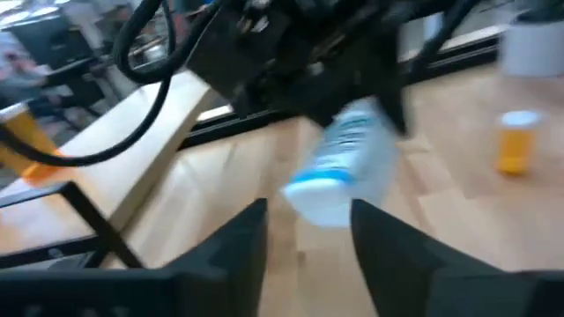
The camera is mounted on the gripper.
distance the surface at (235, 222) to the surface at (463, 98):
0.456 meters
distance the surface at (276, 142) to the surface at (537, 85):
0.385 meters
distance the surface at (463, 144) to the surface at (402, 93):
0.216 meters
the surface at (276, 142) camera distance:
0.497 meters
